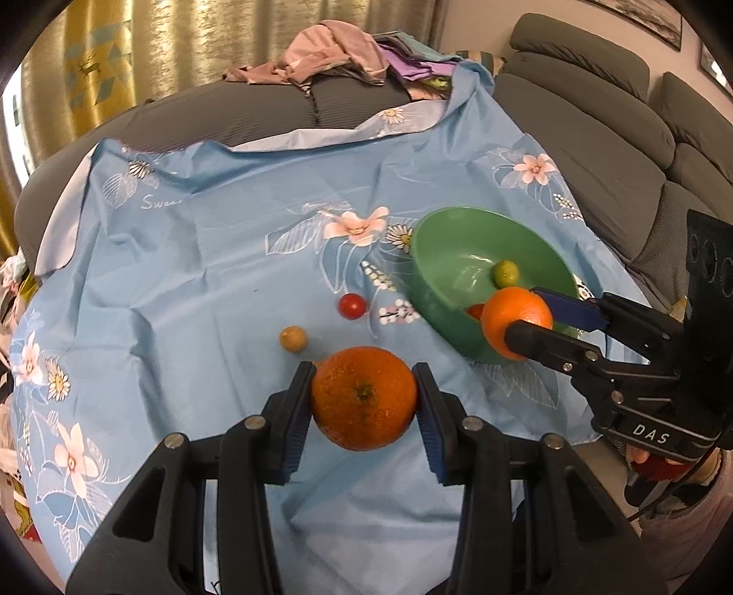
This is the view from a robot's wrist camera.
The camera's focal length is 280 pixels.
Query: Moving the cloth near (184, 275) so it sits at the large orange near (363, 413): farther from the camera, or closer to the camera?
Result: closer
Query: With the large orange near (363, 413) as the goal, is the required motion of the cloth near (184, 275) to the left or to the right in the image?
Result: right
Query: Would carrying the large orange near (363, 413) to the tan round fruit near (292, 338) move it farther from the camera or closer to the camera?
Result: farther
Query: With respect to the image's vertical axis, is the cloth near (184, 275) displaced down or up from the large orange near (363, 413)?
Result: up
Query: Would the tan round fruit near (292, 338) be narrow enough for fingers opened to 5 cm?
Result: yep
